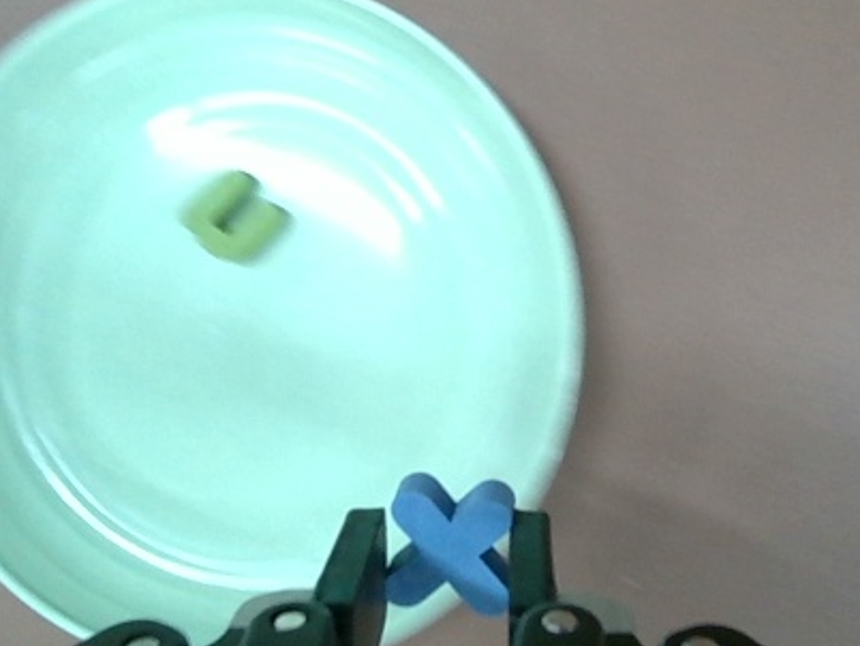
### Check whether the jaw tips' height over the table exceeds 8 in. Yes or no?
no

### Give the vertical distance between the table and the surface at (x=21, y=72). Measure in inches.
1 in

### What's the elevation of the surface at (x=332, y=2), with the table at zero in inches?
1 in

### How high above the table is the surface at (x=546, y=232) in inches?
1 in

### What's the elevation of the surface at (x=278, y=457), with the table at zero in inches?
0 in

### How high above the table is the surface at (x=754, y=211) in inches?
0 in

